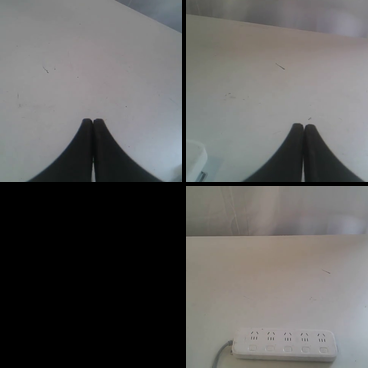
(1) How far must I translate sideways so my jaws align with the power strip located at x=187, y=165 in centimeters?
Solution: 13.3 centimeters to the left.
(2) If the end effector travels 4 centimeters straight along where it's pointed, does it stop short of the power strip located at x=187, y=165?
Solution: Yep.
